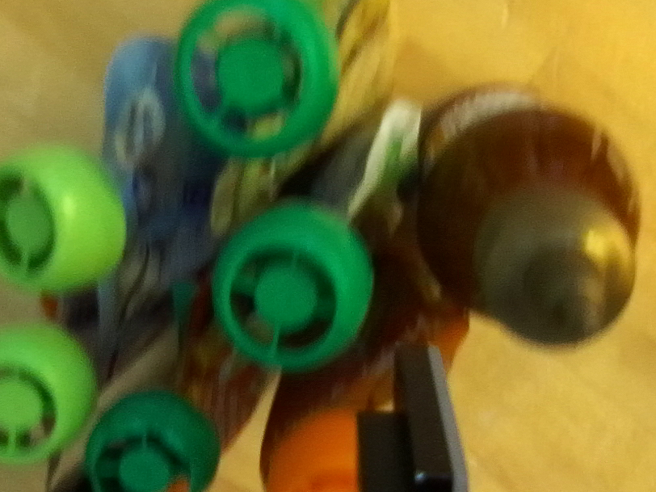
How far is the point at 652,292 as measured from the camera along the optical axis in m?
0.32

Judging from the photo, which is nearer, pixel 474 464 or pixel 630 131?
pixel 630 131

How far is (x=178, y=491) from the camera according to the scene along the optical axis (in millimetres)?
198

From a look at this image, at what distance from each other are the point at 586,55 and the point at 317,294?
0.610 feet

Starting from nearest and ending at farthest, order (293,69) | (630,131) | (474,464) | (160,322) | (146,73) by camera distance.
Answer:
(293,69), (146,73), (160,322), (630,131), (474,464)

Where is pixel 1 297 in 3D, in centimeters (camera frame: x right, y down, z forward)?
(-13.4, 2.2, 34.8)

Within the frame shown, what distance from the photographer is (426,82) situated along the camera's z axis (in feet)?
1.03

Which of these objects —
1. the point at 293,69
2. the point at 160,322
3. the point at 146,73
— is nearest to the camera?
the point at 293,69

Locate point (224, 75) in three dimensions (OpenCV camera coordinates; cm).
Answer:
(-1.9, -3.1, 16.1)

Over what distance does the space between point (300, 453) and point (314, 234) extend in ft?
0.16

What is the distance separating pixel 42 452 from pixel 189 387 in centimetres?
4.0

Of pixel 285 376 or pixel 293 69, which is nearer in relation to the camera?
pixel 293 69

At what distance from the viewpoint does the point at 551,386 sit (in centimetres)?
33.6

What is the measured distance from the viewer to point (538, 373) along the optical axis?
33.5cm

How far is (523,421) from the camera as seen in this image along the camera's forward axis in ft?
1.11

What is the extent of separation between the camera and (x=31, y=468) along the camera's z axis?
1.195 ft

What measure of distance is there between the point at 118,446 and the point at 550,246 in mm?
107

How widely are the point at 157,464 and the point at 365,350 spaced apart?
5.6 cm

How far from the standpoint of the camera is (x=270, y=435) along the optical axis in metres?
0.20

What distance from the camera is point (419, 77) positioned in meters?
0.31

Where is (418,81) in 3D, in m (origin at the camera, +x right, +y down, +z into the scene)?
(0.033, -0.059, 0.315)

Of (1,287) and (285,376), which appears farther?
(1,287)

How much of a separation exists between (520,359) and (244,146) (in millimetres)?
206
